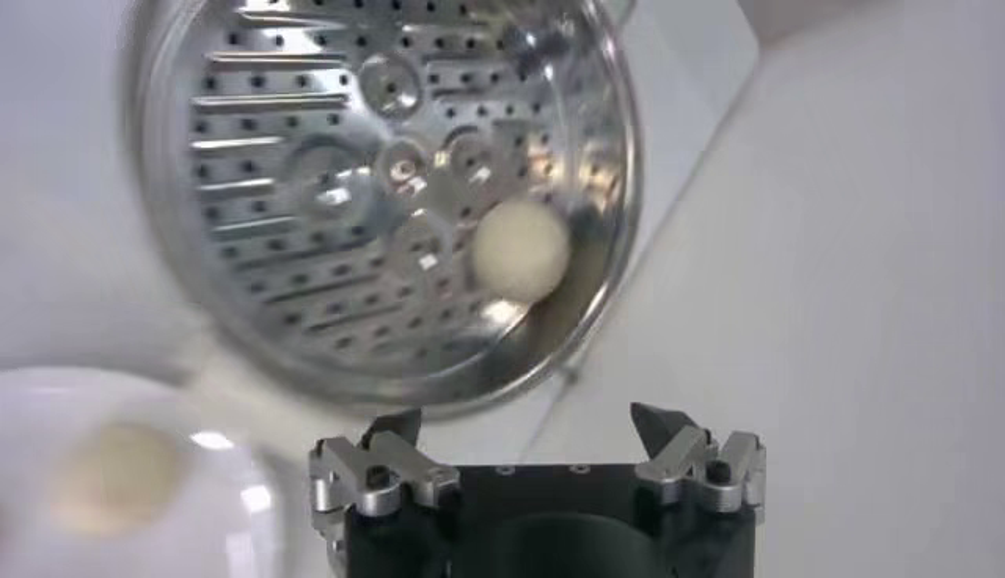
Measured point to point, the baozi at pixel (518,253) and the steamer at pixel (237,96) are 197 mm apart.
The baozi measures 72 mm across.
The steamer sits 290 mm from the camera.
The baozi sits 369 mm from the camera.
